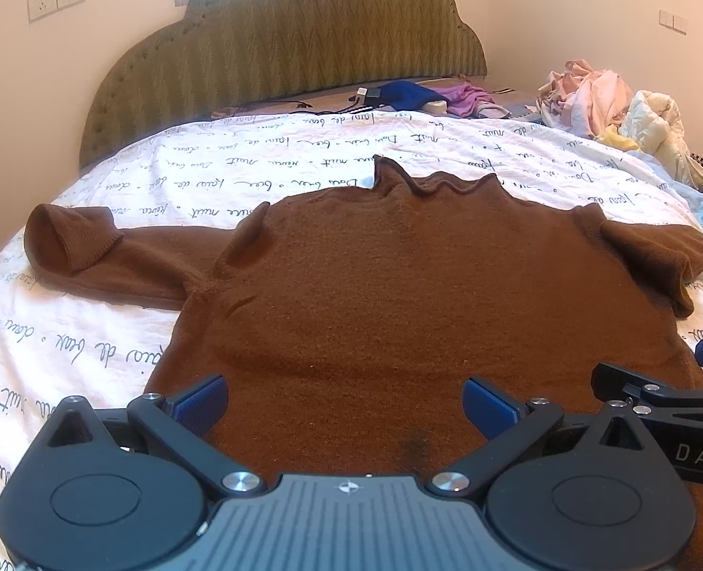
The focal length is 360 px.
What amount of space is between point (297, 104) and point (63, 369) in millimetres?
1042

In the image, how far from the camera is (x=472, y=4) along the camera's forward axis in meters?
1.507

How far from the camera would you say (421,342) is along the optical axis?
22.4cm

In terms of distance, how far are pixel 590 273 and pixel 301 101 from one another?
103.9cm

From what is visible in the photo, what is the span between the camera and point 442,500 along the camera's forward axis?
0.055 metres

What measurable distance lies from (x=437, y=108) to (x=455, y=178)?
655 millimetres

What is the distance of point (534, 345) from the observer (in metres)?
0.218

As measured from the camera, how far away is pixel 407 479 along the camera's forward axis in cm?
6.1

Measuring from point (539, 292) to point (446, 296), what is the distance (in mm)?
80

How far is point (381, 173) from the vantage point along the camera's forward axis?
382mm

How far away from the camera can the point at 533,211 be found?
0.358m

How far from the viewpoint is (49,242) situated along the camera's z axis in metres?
0.278

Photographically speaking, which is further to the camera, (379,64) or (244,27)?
(379,64)

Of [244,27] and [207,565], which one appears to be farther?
[244,27]

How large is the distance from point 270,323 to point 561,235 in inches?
11.55

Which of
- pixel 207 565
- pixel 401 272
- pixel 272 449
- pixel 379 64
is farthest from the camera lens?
pixel 379 64

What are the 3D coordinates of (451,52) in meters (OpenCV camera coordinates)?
(0.528, -1.224, 1.535)

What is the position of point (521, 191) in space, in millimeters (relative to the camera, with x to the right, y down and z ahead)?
(215, -120, 404)

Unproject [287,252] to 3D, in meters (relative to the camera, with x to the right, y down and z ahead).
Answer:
(-0.054, -0.028, 0.298)

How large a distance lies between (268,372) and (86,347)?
15.1 centimetres

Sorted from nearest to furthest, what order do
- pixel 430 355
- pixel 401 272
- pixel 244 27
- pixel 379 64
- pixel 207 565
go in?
1. pixel 207 565
2. pixel 430 355
3. pixel 401 272
4. pixel 244 27
5. pixel 379 64

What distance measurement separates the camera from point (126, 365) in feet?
0.674

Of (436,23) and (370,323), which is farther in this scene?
(436,23)
